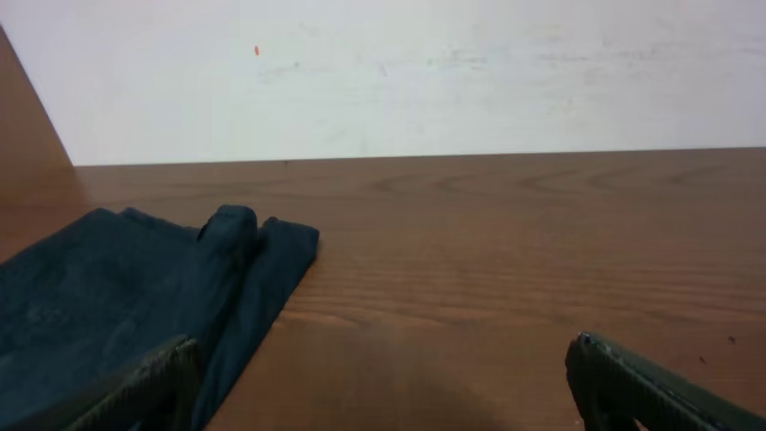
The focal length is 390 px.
Is the cloth near 134,280 to the gripper's left or to its right? Tell me briefly. Left, that's it.
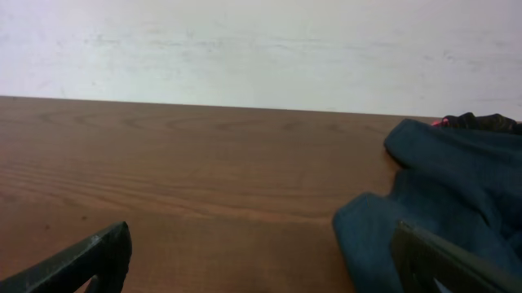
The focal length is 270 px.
Is the cloth near 455,195 to the gripper's left or to its right? Tell me briefly. Right, that's it.
